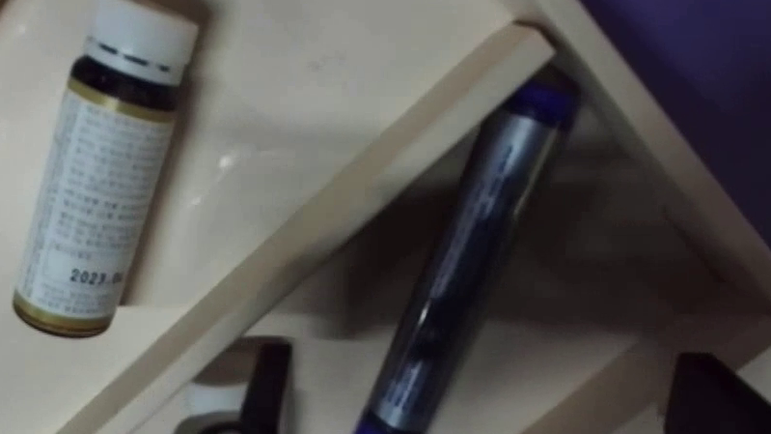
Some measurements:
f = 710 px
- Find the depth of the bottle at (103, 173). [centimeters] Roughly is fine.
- Depth: 15 cm.
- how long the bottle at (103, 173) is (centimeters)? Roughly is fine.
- 8 cm, roughly.
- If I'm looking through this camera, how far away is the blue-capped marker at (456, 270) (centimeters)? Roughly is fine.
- Roughly 17 cm.
